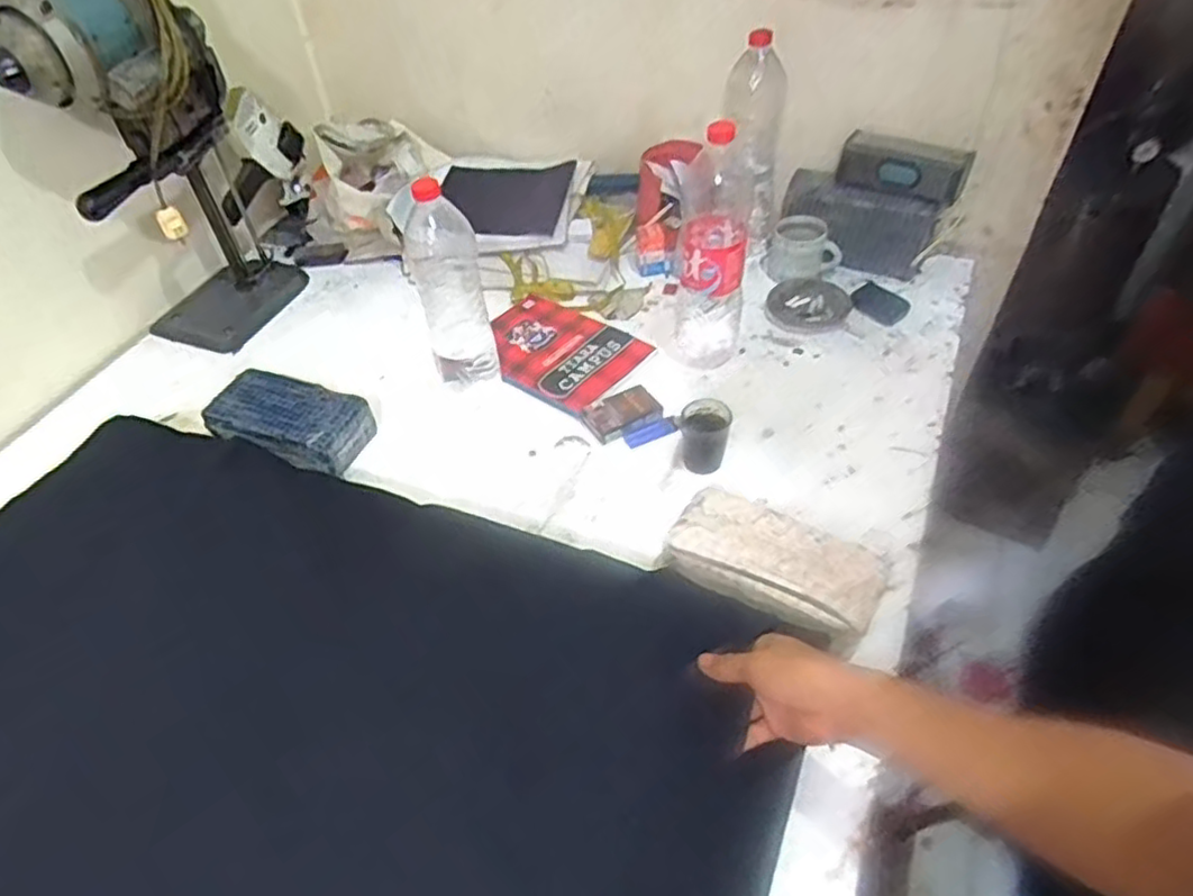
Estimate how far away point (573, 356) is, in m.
1.095
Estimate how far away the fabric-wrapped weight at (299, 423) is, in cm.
102.4
